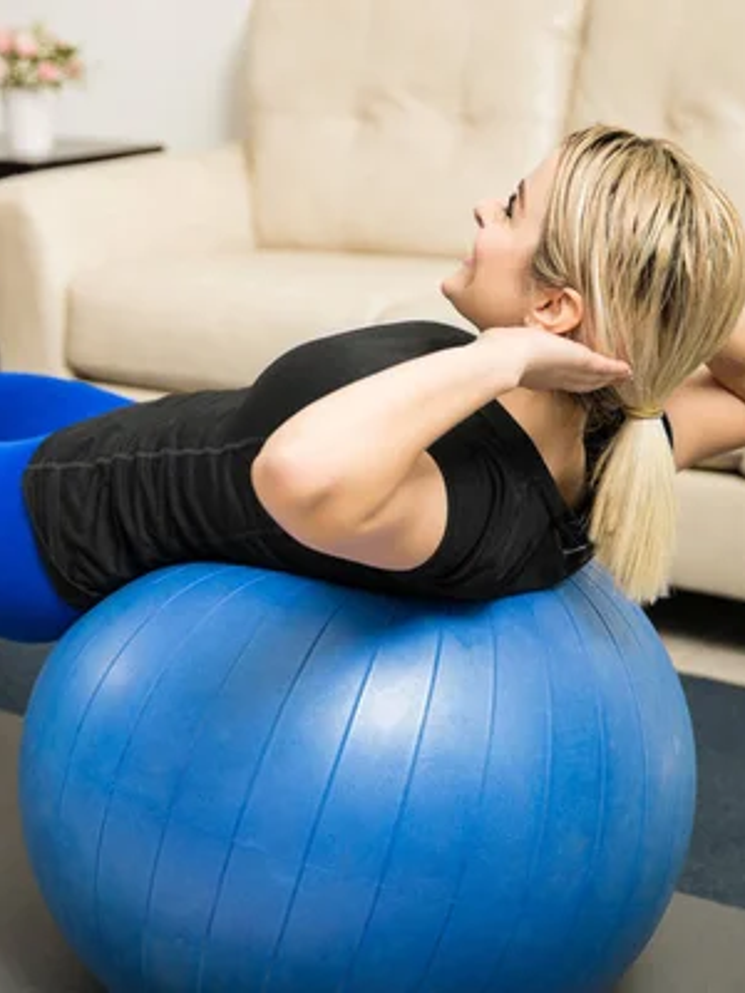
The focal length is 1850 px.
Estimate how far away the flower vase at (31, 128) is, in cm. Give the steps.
Edges: (28, 89), (28, 158)
Physical size: about 15.5 cm
Size in the image = 158 - 89 = 69 px
Distance = focal length * physical size / size in the image = 1850 * 15.5 / 69 = 415.6 cm
